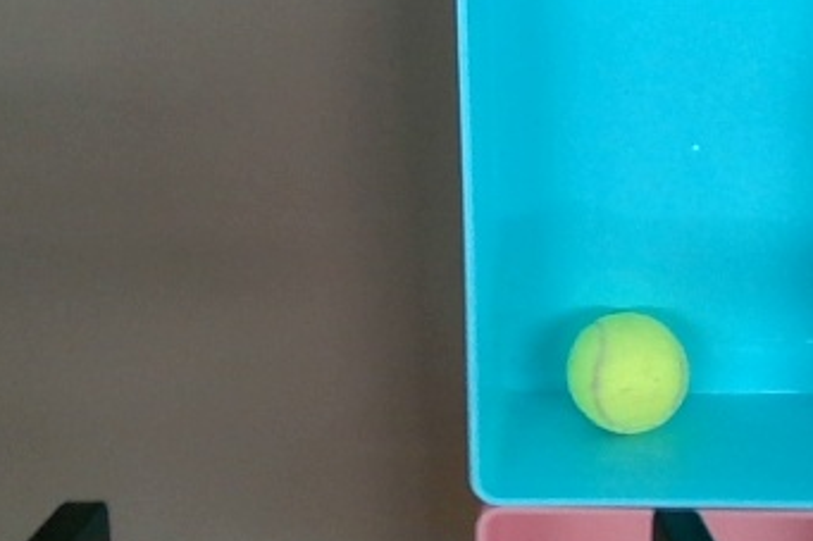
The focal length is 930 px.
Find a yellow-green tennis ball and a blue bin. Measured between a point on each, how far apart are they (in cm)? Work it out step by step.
Yellow-green tennis ball: at (625, 368), depth ≈ 48.9 cm
Blue bin: at (742, 41), depth ≈ 48.6 cm
Difference across the image ≈ 18.3 cm
Depth difference = 48.9 − 48.6 = 0.3 cm
Distance = √(difference across the image² + depth difference²) = √(18.3² + 0.3²) = 18.3 cm
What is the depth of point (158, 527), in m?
0.605
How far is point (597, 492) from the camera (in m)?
0.472
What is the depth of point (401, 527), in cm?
59.1
